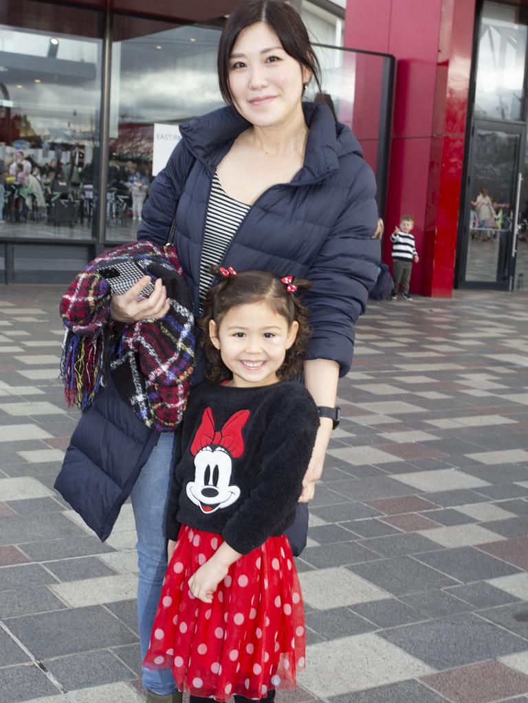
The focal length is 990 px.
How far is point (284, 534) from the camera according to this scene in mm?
2377

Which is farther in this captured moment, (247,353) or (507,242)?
(507,242)

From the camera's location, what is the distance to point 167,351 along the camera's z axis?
230 centimetres

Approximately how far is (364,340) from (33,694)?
27.7 ft

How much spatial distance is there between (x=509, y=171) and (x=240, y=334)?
54.8ft

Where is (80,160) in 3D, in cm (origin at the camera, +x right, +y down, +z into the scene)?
(-282, -295, 1525)

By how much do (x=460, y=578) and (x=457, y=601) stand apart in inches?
9.9

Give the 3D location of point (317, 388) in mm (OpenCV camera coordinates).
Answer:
(131, 92, 2430)

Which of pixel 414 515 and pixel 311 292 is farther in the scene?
pixel 414 515

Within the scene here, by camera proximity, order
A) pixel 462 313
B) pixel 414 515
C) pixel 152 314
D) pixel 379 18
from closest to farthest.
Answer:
1. pixel 152 314
2. pixel 414 515
3. pixel 462 313
4. pixel 379 18

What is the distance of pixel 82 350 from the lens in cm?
237

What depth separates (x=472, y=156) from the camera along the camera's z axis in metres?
17.6

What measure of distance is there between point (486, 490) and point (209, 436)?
3.34 metres

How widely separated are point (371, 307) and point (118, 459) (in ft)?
41.1

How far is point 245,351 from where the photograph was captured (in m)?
2.29

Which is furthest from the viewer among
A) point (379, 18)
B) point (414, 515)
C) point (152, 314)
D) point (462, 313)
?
point (379, 18)

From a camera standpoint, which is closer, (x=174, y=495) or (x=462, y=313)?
(x=174, y=495)

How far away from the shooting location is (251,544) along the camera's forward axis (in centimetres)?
219

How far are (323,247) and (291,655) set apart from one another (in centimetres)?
98

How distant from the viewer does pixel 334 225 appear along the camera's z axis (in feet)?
8.02

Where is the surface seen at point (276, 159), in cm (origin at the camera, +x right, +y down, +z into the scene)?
(3, -48, 248)

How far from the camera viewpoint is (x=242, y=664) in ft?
7.47

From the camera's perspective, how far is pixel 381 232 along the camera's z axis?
14.2 meters
